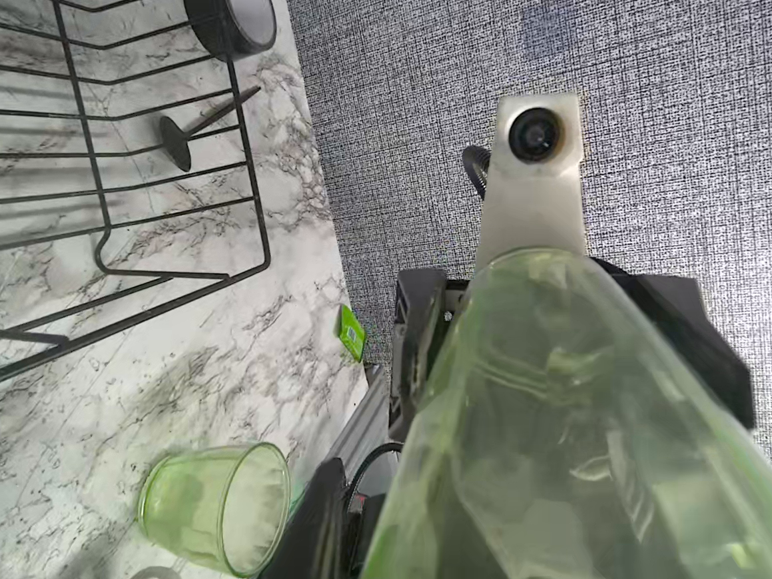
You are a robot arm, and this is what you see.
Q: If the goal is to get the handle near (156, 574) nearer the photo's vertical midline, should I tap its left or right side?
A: left
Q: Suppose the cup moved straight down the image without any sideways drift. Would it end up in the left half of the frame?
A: yes
